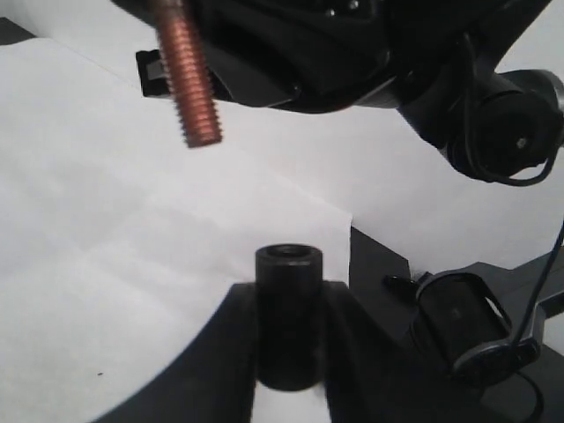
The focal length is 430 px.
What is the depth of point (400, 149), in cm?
63.7
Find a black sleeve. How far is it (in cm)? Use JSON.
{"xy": [289, 316], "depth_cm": 10.5}
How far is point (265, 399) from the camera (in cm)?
38.6
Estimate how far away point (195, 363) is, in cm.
7.7
